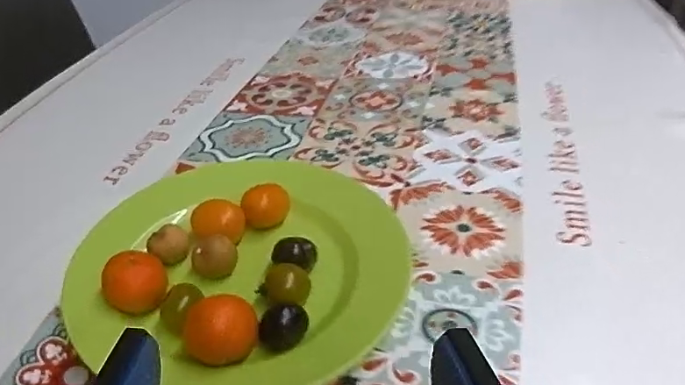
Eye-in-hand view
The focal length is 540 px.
The way the orange located at <222, 324> must go, vertically in the frame, to land at the green plate located at <363, 245> is up.
To get the green plate located at <363, 245> to the position of the green fruit located at <285, 281>, move it in camera terms 4.9 cm left, 1.7 cm down and 3.6 cm back.
In the image, the green plate located at <363, 245> is, relative to the orange located at <222, 324>, on the right.
